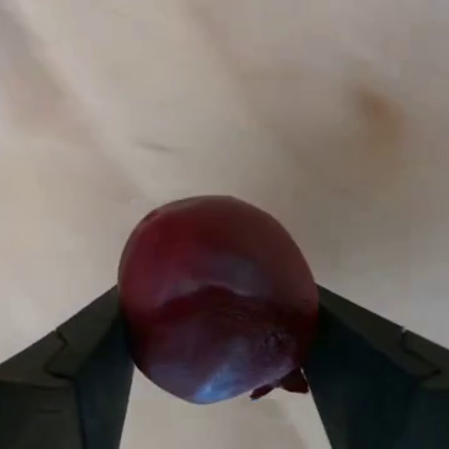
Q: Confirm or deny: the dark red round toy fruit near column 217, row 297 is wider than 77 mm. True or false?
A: False.
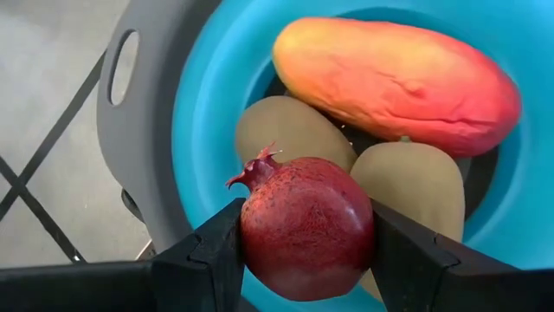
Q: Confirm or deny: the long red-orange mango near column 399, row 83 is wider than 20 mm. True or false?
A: True.
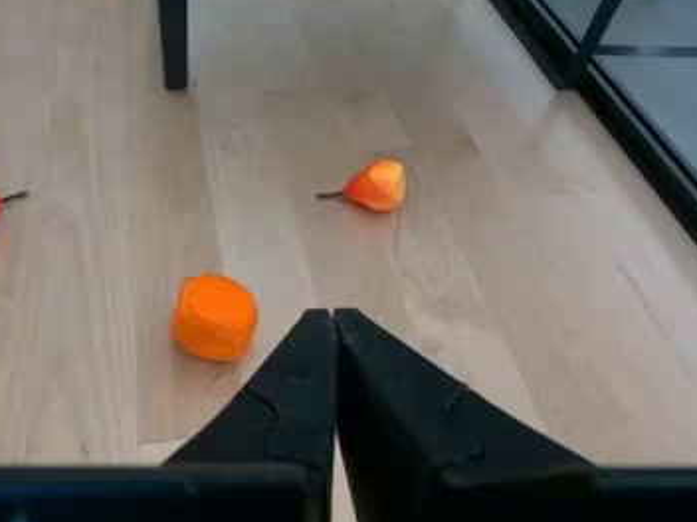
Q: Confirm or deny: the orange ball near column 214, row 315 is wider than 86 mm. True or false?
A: False.
